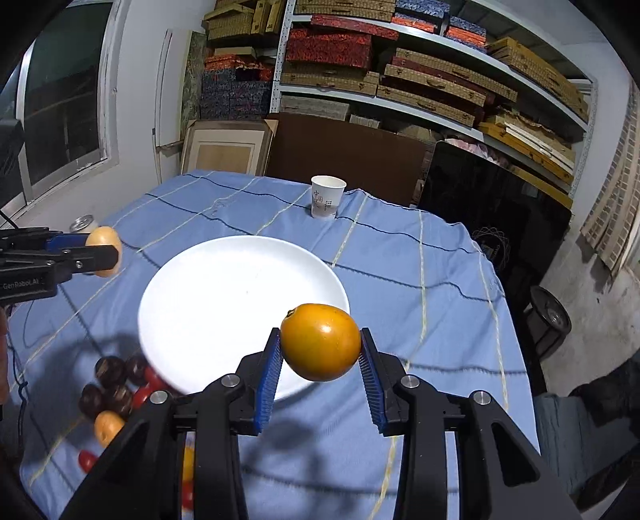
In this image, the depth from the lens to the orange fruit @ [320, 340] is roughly 4.0 in.
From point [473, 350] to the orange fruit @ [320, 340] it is 11.6 in.
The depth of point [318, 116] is 45.5 in.
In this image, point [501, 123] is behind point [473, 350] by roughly 21.8 in.
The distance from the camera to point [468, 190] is 40.7 in.
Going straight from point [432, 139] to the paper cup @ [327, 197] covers 40.9 in.
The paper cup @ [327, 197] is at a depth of 18.9 in.
